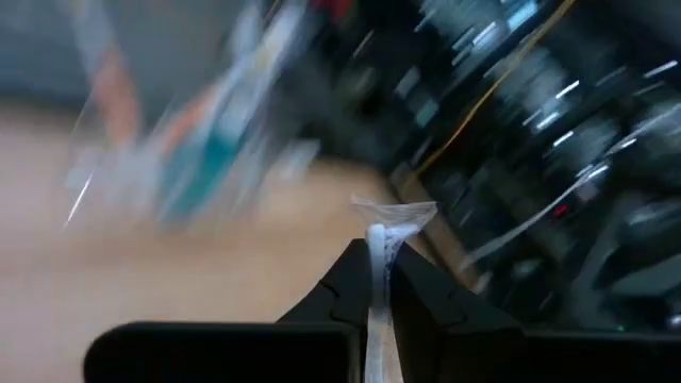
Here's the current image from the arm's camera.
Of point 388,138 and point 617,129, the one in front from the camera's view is point 617,129.
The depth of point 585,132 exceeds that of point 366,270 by two hundred sixty-five centimetres.
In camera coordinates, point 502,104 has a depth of three hundred two centimetres.
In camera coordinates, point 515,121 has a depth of two hundred ninety-seven centimetres.
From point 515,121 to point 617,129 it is seventy-two centimetres.
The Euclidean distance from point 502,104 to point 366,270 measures three hundred thirty-five centimetres.
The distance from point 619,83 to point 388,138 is one hundred ninety-one centimetres.
